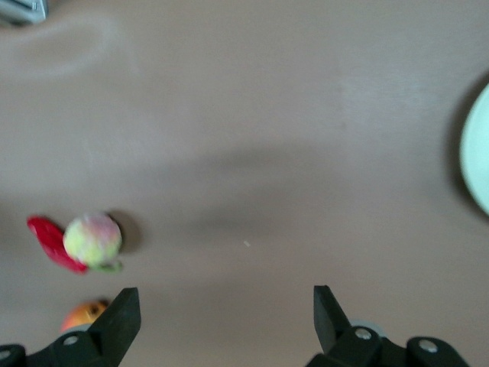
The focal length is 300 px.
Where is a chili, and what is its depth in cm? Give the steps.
Pixel: (47, 238)
Edge pixels: (37, 215), (75, 272)
Span in pixels = √((75 - 37)² + (272 - 215)²) = 69 px
Physical span ≈ 11.5 cm
Depth = focal length × physical span / span in pixels = 300 × 11.5 / 69 = 50.0 cm
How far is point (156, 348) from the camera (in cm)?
50.2
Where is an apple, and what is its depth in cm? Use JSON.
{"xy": [86, 313], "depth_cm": 46.2}
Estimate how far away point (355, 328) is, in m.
0.109
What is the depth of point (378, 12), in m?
0.349
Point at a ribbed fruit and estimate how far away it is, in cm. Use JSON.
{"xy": [92, 238], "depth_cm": 43.5}
